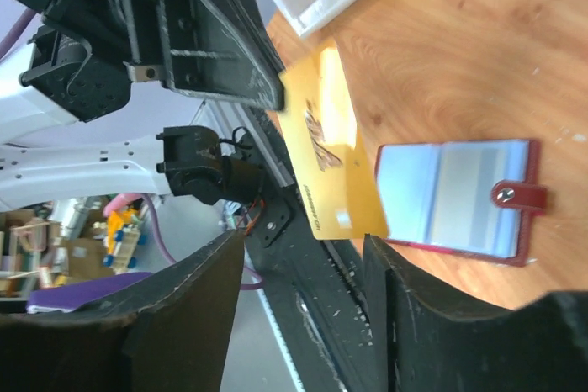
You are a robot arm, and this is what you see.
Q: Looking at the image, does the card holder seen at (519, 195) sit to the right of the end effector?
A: yes
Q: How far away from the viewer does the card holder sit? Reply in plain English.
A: Depth: 26.4 cm.
